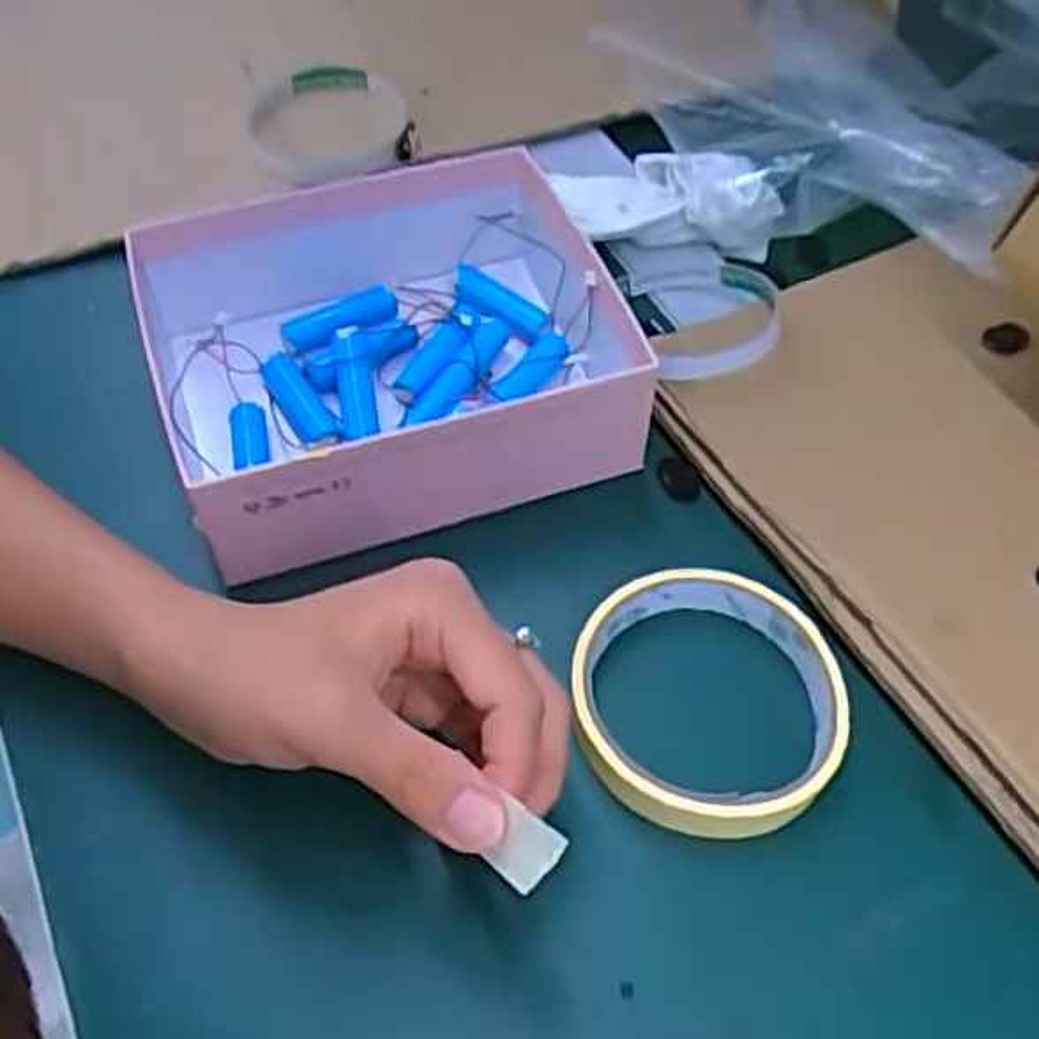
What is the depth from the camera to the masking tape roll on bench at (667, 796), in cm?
34.4
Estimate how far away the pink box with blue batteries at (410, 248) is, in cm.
41.7
